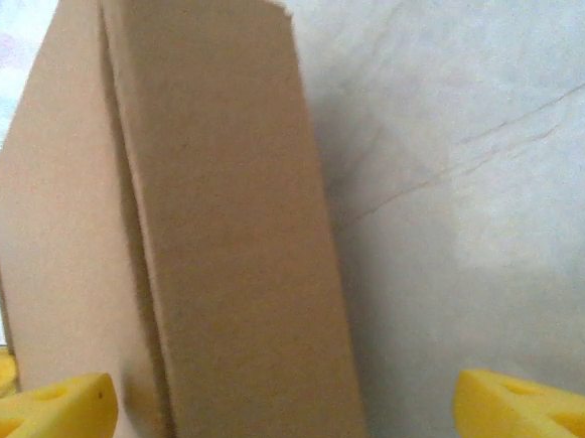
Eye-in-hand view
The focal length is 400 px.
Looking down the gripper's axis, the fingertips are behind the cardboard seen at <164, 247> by 0.013 m.
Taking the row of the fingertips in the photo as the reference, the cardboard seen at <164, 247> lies above it.
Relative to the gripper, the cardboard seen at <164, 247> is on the left.
